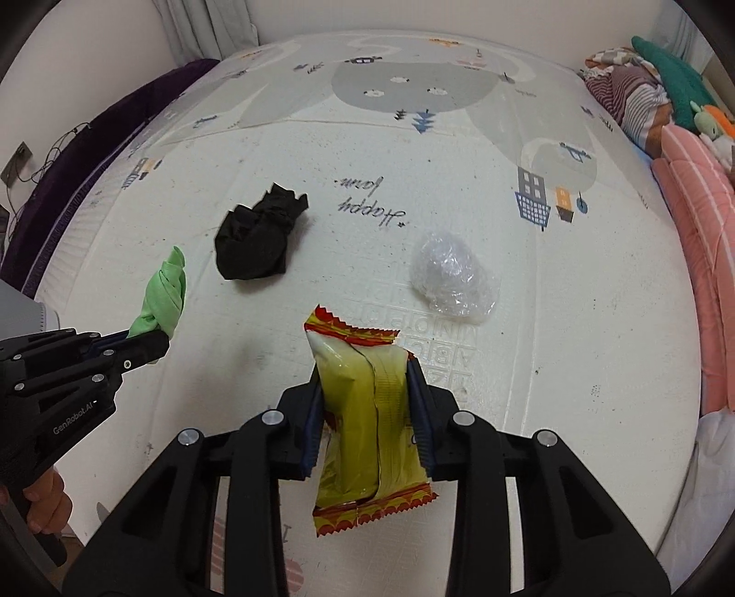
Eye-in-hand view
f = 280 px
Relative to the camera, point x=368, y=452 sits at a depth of 0.095 m.
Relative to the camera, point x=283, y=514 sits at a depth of 0.203 m.
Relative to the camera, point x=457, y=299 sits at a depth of 0.229 m.
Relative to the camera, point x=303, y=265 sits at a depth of 0.307 m.
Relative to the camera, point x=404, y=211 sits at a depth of 0.322 m.
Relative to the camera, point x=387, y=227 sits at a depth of 0.316 m.
